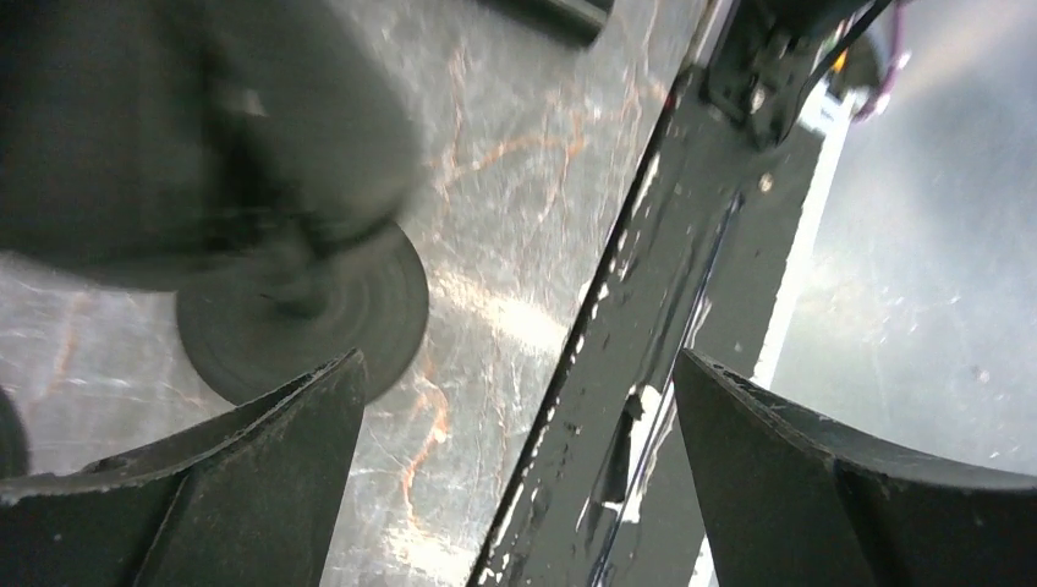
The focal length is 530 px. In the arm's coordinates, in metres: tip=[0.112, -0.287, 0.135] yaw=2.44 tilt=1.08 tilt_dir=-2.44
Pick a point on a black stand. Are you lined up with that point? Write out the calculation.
Black stand: at (344, 302)
Where the gripper would land if lowered vertically: (448, 373)
Error right in the picture ~ -0.051 m
Error up in the picture ~ 0.032 m
Picture right, in the arm's axes = (cos(yaw), sin(yaw)) = (cos(2.44), sin(2.44)) = (-0.764, 0.645)
Picture up, in the arm's axes = (-sin(yaw), cos(yaw)) = (-0.645, -0.764)
Move = error right * picture right + error up * picture up = -0.051 * (-0.764, 0.645) + 0.032 * (-0.645, -0.764) = (0.018, -0.057) m
New position = tip + move = (0.112, -0.287) + (0.018, -0.057) = (0.130, -0.344) m
Length of the move = sqrt(0.018**2 + (-0.057)**2) = 0.060 m
Lined up (within 0.02 m)? 0.060 >= 0.02, so no
